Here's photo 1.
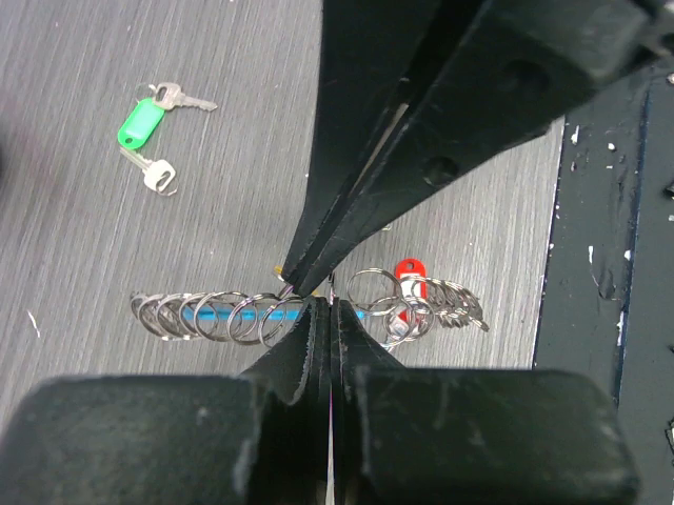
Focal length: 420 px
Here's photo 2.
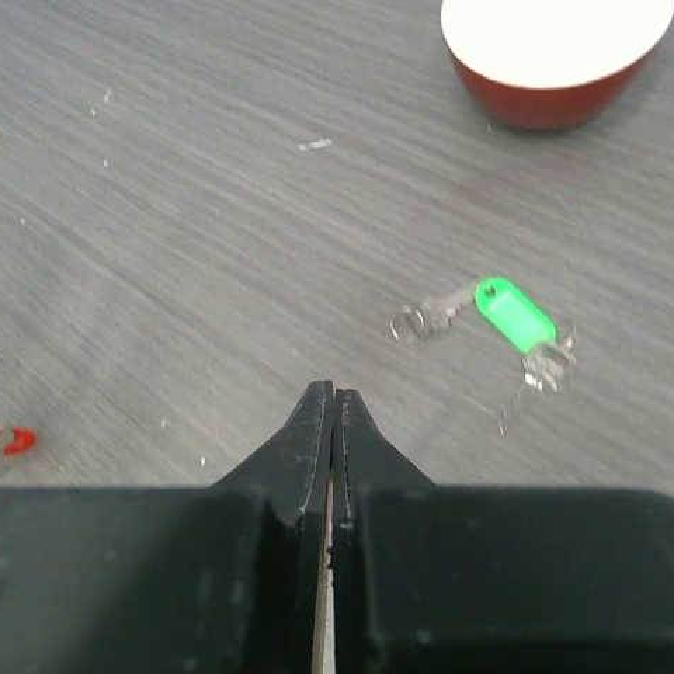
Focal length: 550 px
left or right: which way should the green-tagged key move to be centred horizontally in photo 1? right
